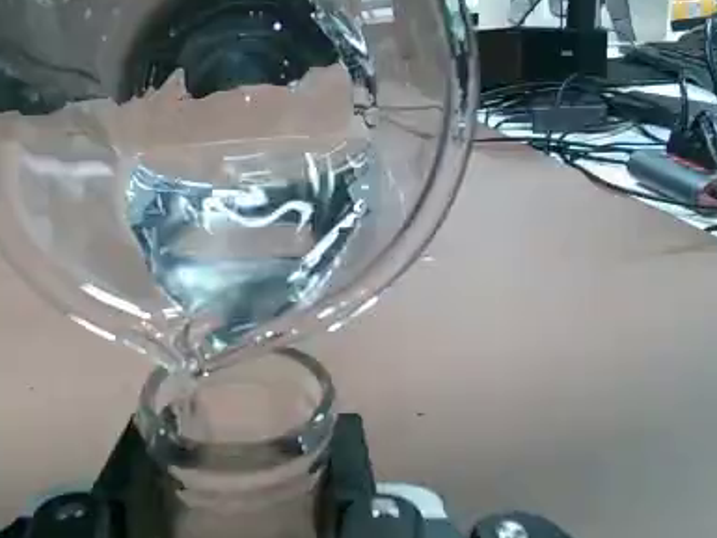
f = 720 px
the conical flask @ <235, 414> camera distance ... 0.138 m
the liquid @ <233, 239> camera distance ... 0.145 m
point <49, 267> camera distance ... 0.138 m
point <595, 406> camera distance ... 0.398 m
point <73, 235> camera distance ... 0.141 m
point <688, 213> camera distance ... 0.622 m
